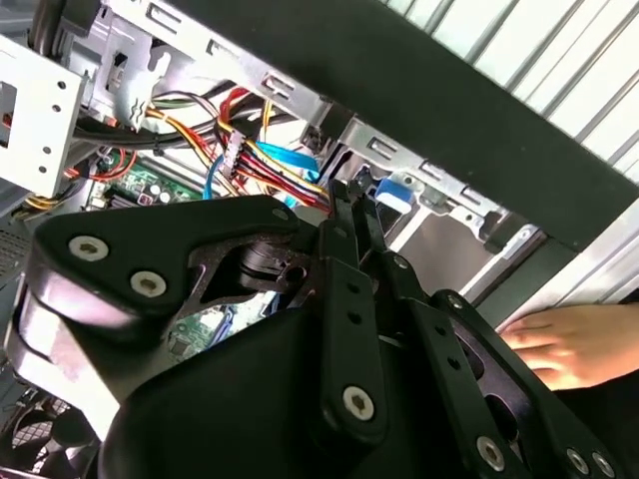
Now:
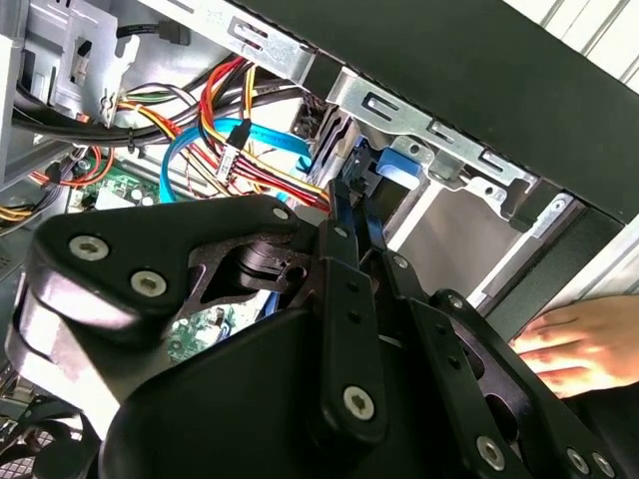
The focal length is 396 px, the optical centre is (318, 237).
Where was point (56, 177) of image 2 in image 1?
[85, 172]
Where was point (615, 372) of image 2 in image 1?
[581, 375]
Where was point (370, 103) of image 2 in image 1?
[374, 145]
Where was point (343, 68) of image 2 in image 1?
[353, 117]
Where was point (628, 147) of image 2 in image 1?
[582, 192]
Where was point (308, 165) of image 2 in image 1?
[315, 177]
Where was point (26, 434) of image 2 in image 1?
[43, 401]
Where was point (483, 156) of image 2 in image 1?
[464, 191]
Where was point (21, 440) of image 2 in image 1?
[38, 406]
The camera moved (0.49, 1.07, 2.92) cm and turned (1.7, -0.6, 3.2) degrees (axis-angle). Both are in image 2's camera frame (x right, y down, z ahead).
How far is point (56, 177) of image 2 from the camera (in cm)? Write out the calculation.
Match in image 1: (85, 172)
Lens distortion: small
Without the rotation = (85, 172) rotated by (-1.7, 0.6, -3.2) degrees = (89, 197)
Shift in x = 89 − 56 = 33 px
Pixels from centre = 89 − 318 = -229 px
Depth = (focal length × move right − pixels from centre × move ahead) ÷ shift = (396 × 0.49 − (-229) × 2.92) ÷ 33 = (194.04 − (-668.68)) ÷ 33 = 862.72 ÷ 33 = 26.1 cm
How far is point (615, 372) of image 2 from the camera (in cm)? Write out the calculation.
Match in image 1: (581, 375)
Lens distortion: small
Without the rotation = (581, 375) rotated by (-1.7, 0.6, -3.2) degrees = (598, 374)
Shift in x = 598 − 615 = -17 px
Pixels from centre = 598 − 318 = 280 px
Depth = (focal length × move right − pixels from centre × move ahead) ÷ shift = (396 × 0.49 − 280 × 2.92) ÷ (-17) = (194.04 − 817.6) ÷ (-17) = -623.56 ÷ (-17) = 36.7 cm
